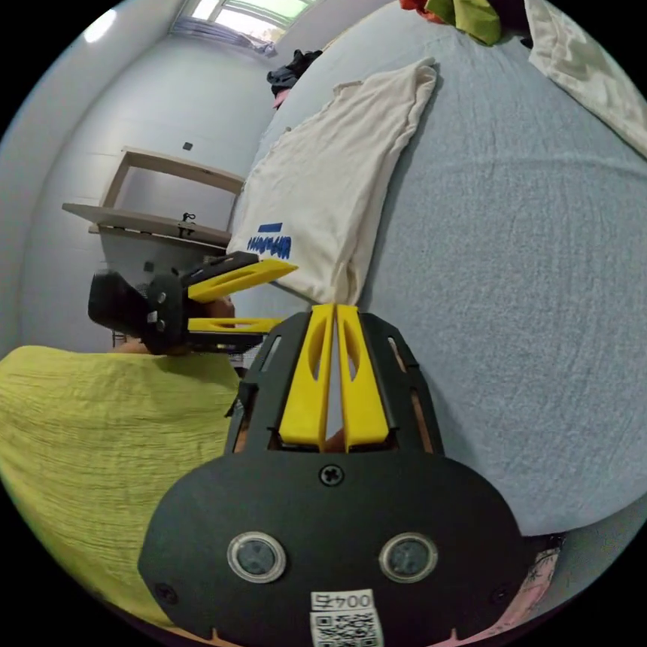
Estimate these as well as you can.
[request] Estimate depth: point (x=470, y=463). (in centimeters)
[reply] 9.7
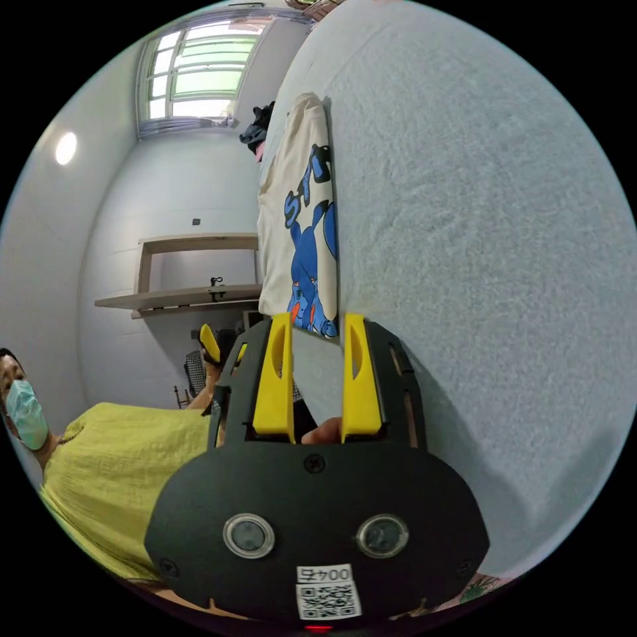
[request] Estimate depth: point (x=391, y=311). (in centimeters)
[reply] 12.3
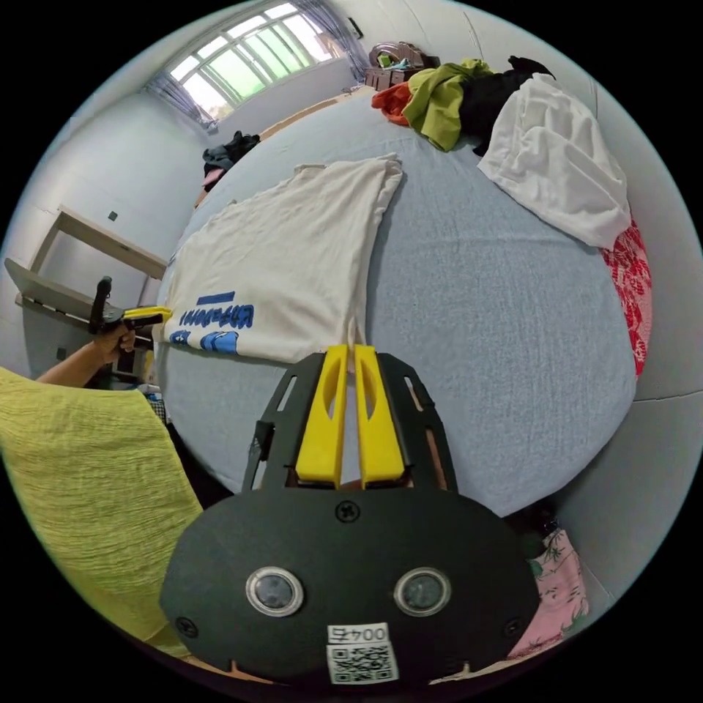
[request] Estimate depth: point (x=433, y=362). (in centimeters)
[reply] 16.8
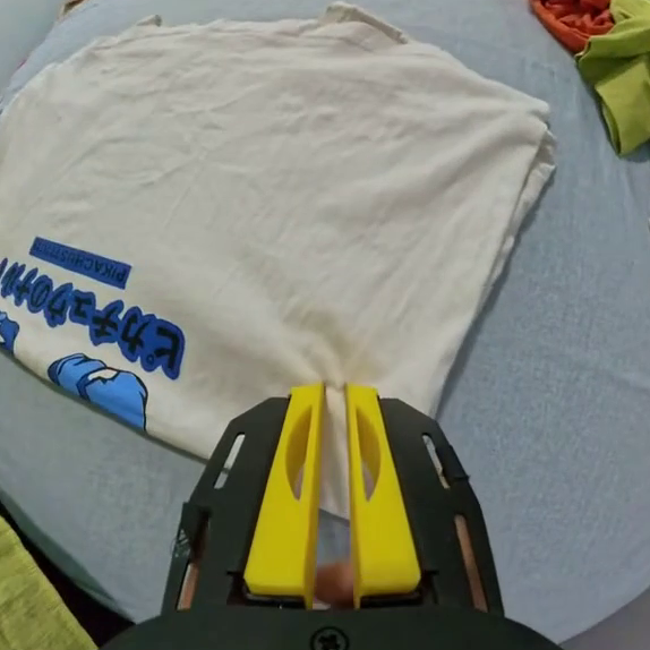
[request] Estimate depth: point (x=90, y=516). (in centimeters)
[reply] 17.8
